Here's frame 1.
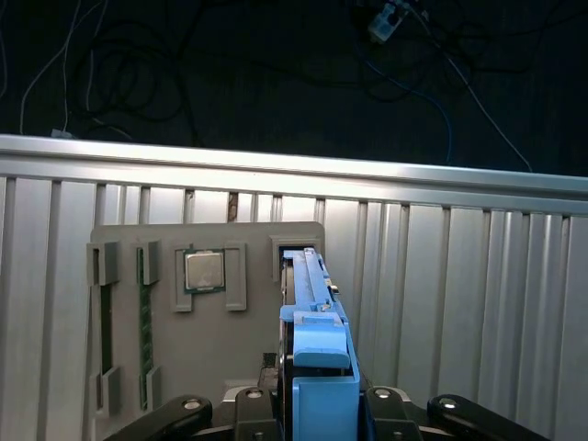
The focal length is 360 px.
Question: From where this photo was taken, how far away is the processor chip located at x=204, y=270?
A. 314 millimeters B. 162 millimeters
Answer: A

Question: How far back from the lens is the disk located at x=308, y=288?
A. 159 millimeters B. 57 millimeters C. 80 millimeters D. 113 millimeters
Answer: A

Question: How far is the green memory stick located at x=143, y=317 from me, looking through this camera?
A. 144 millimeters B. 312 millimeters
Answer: B

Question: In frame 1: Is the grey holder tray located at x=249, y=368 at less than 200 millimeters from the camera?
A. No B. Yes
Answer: A

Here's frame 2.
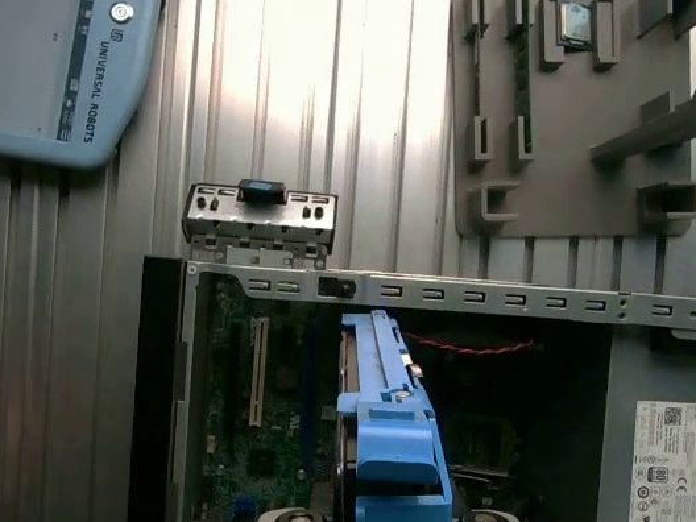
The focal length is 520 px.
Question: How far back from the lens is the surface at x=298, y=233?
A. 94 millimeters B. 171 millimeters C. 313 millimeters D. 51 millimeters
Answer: C

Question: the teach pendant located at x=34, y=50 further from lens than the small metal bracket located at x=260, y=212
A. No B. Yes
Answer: B

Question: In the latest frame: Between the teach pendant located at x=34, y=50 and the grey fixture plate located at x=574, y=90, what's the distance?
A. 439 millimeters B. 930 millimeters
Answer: A

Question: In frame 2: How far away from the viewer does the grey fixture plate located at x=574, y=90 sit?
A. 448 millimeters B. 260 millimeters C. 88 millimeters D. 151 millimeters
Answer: A

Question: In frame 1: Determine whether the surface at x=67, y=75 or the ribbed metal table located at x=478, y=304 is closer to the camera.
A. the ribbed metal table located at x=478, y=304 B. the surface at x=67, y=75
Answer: A

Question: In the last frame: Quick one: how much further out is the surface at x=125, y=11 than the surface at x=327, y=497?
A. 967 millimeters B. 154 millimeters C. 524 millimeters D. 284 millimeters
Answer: D

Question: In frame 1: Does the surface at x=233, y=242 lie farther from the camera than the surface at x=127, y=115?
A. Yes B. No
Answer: B

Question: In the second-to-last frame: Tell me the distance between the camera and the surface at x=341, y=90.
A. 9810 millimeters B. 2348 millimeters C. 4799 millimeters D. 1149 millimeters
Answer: D

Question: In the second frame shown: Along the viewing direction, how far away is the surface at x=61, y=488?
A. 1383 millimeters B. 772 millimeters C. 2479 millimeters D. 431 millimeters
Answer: D

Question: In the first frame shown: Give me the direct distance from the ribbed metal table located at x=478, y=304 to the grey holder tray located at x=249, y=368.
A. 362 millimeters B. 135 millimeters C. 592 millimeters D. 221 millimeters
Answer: D

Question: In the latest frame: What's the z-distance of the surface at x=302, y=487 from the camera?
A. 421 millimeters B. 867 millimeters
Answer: A

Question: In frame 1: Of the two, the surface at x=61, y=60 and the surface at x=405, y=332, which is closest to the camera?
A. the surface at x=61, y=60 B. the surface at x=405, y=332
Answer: B

